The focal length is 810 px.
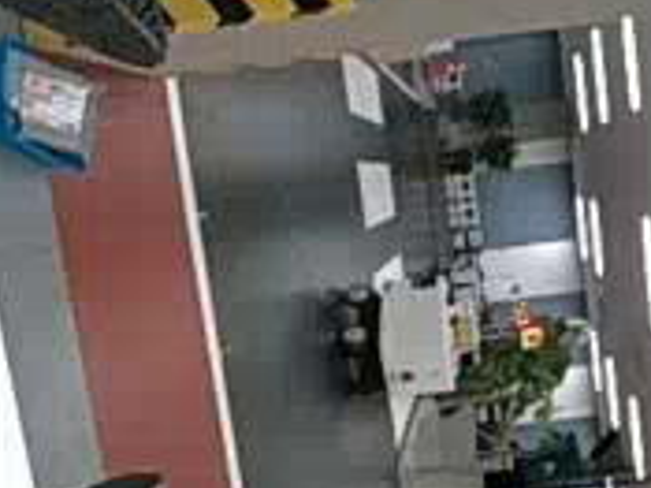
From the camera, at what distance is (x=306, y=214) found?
488.6 centimetres

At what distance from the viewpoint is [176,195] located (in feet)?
9.801

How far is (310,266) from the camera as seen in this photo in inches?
188.20

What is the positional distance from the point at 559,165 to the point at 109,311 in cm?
1210.5

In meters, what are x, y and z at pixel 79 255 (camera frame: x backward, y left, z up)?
(-2.281, 0.626, -0.032)

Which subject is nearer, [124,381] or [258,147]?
[124,381]

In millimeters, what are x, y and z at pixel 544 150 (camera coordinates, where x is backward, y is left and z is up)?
(-13530, -3789, 1612)

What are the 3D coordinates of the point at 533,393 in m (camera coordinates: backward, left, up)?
(-9.017, -2.407, -1.723)

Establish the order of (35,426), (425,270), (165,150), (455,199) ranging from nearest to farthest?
(35,426)
(165,150)
(425,270)
(455,199)

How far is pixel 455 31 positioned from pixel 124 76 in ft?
3.427

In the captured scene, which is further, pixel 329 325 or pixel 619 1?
pixel 329 325

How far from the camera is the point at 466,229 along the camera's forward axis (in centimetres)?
1386.1

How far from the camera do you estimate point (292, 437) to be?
3.992 m

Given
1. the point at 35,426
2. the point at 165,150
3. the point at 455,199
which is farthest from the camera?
the point at 455,199

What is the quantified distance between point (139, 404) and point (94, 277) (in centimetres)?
41.6

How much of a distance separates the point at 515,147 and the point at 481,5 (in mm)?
11817

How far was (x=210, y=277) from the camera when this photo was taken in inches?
126.37

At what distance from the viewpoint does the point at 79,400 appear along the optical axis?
2.161 metres

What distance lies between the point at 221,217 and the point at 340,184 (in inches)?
106.59

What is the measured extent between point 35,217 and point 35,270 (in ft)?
0.417

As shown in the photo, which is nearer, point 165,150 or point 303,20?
point 303,20

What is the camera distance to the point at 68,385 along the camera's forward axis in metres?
2.122

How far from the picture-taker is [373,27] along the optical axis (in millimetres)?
2363
